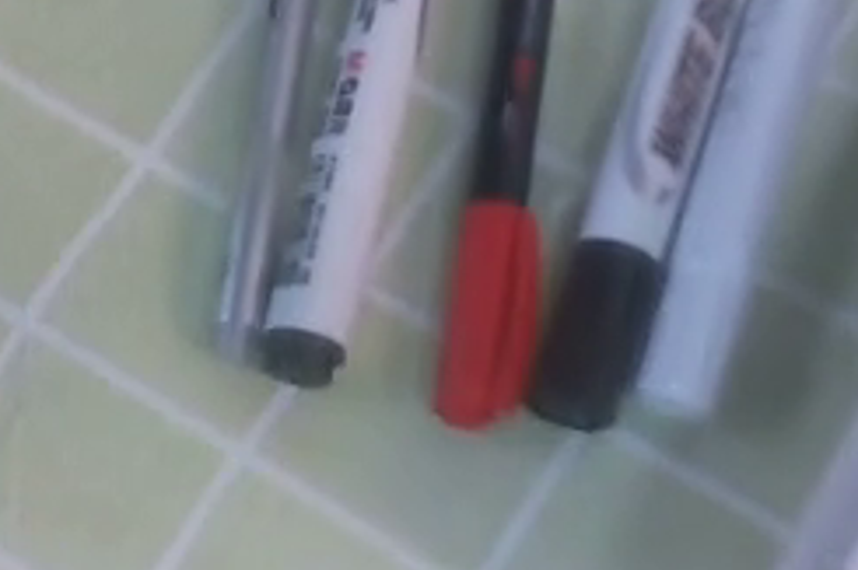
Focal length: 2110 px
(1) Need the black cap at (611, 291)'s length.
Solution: 0.033 m
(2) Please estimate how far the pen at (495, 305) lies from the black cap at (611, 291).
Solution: 0.020 m
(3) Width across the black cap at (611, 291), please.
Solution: 0.017 m
